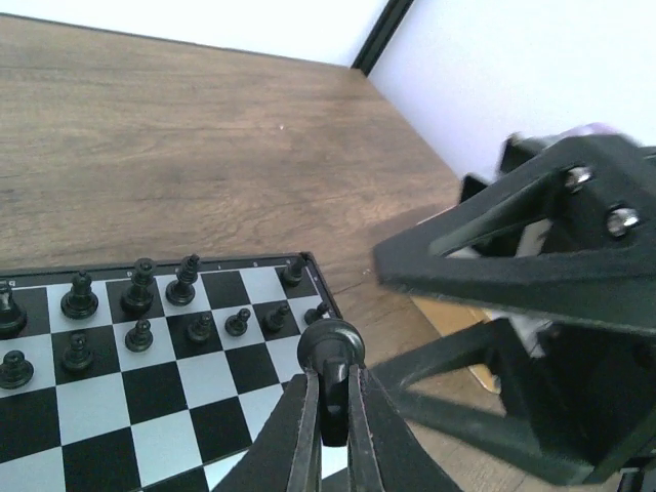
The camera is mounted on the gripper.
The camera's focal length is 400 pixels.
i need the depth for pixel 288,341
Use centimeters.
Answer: approximately 30.0 cm
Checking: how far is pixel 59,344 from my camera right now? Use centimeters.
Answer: approximately 22.5 cm
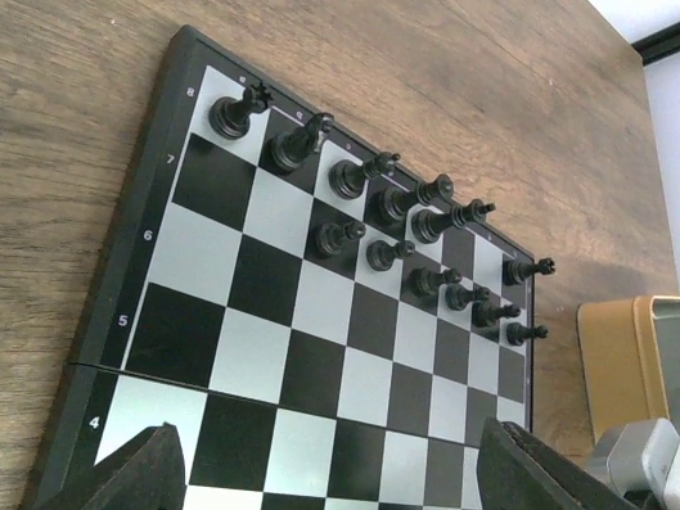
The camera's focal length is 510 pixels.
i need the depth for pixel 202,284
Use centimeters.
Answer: approximately 18.9 cm
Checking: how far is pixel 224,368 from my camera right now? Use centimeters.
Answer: approximately 18.8 cm
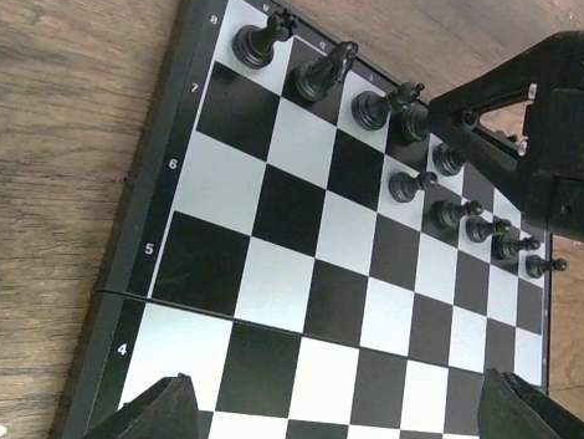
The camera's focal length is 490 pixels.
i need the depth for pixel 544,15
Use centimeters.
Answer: approximately 41.4 cm
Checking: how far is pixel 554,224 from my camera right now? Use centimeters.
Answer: approximately 14.9 cm
